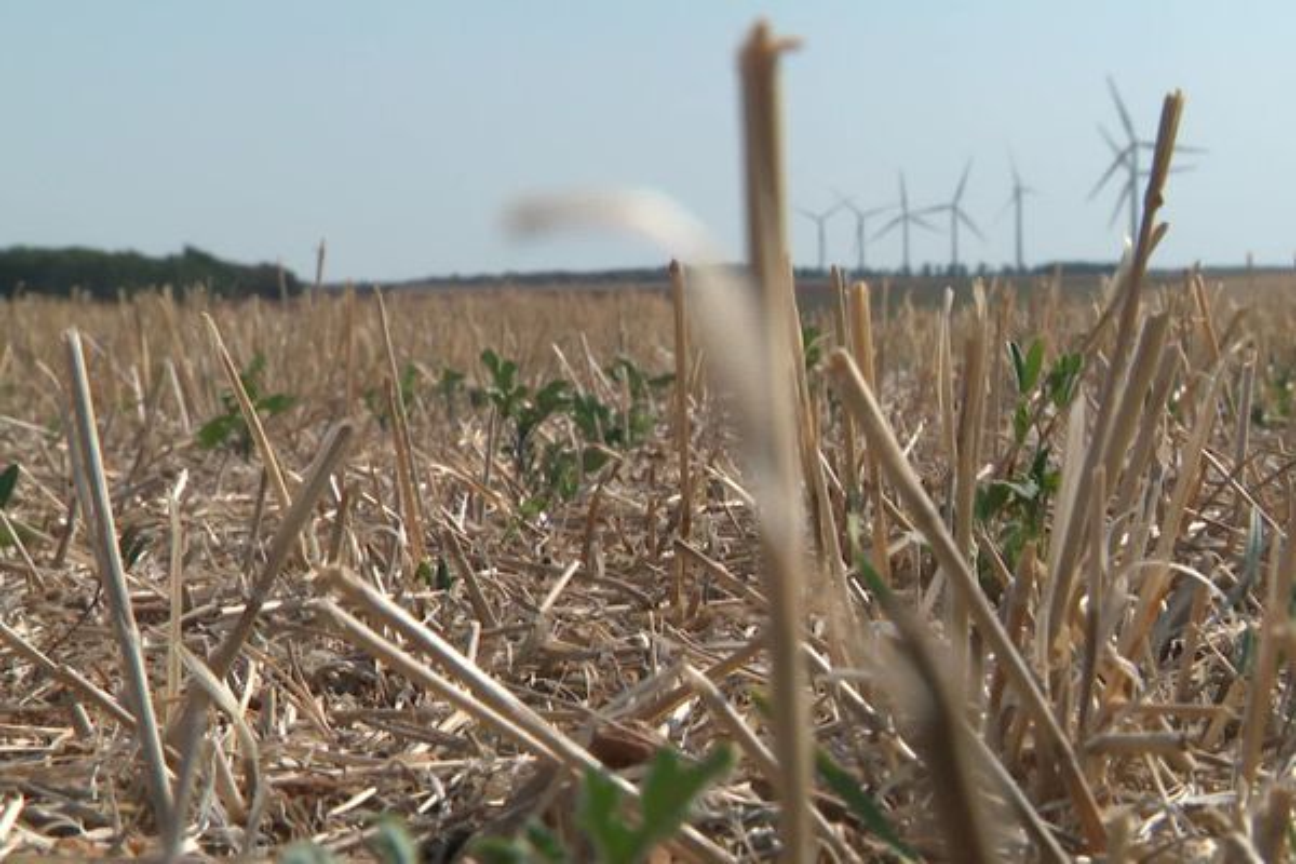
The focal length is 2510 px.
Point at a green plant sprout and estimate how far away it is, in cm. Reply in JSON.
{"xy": [234, 417], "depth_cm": 149.6}
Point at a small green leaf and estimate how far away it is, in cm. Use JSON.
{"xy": [677, 791], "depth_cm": 59.2}
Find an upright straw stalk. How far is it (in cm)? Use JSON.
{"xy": [1115, 363], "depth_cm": 87.9}
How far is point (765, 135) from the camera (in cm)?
54.4
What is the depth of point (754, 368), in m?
0.55
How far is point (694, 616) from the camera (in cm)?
112.7
